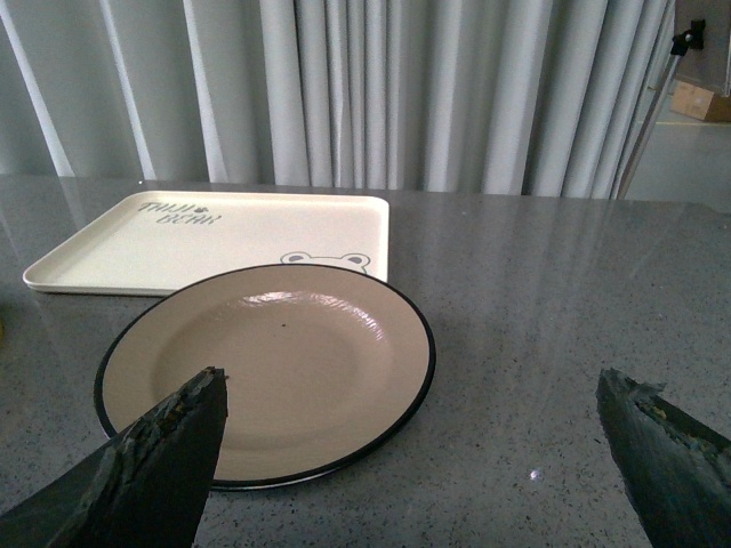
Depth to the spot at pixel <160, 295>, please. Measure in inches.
Roughly 17.2 inches.
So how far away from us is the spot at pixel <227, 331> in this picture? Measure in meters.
0.358 meters from the camera.
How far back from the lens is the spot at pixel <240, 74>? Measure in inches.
I'd estimate 25.7 inches.
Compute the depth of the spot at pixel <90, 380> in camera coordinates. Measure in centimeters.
I'd estimate 34.1 centimeters.
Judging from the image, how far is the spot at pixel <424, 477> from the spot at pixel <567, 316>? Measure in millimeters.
I'd say 232 millimeters.
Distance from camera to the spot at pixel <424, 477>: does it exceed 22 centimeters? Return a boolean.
true
